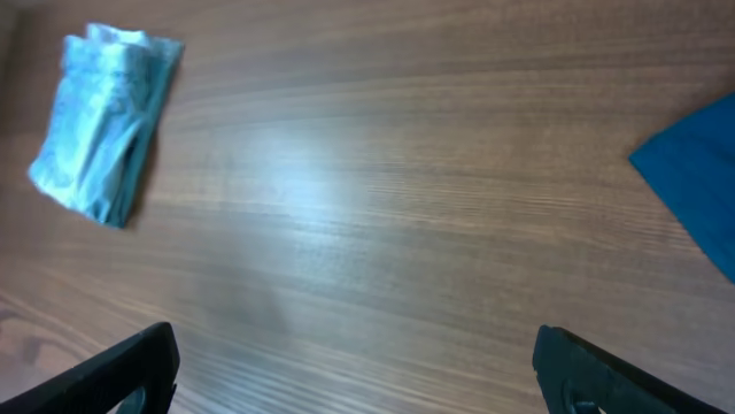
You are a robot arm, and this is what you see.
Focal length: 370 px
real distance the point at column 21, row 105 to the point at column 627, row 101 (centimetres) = 96.0
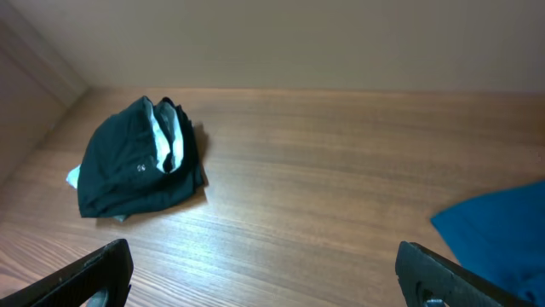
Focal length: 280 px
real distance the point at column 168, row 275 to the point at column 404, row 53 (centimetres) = 62.8
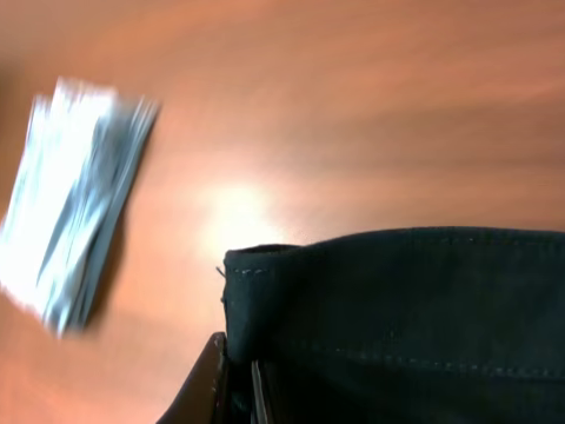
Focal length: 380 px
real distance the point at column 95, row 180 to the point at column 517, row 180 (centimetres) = 39.4
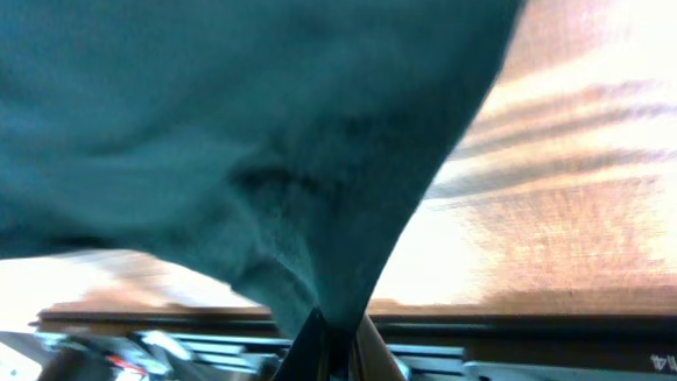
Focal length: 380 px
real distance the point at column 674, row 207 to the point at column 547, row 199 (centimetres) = 3.9
